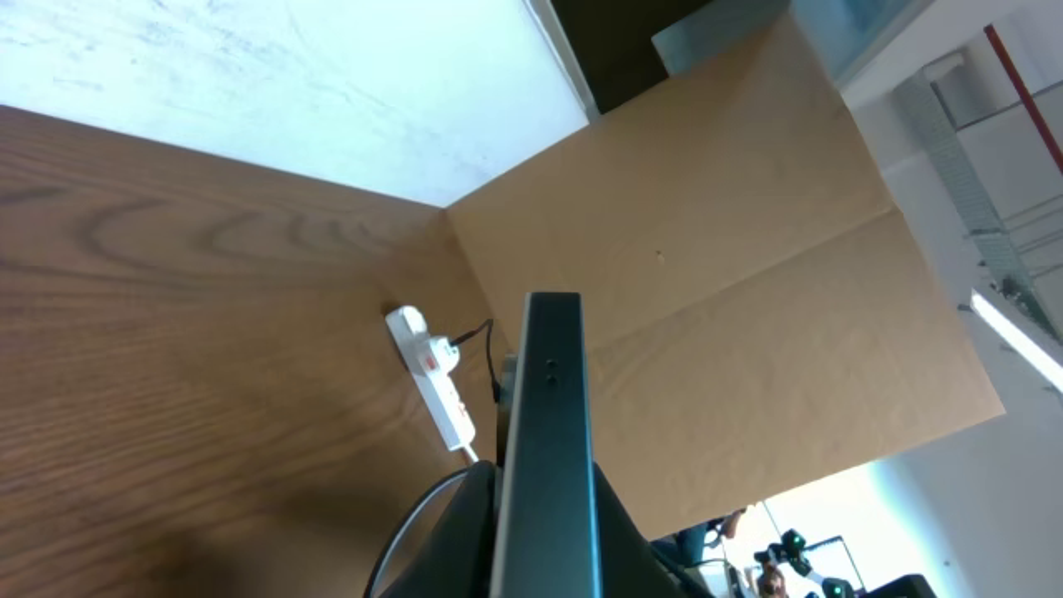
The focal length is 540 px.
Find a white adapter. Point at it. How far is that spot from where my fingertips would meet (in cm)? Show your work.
Where the fingertips would meet: at (530, 490), depth ≈ 9.5 cm
White adapter: at (429, 354), depth ≈ 71.5 cm
Forward = object depth - fingertip depth = 71.5 - 9.5 = 62.0 cm
Right of the fingertips ≈ -14.0 cm
Down from the fingertips ≈ 3.9 cm
Total distance = sqrt(forward^2 + right^2 + down^2) = sqrt(62.0^2 + (-14.0)^2 + 3.9^2) = 63.7 cm
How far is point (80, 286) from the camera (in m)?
0.374
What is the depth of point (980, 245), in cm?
256.0
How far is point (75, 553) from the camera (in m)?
0.303
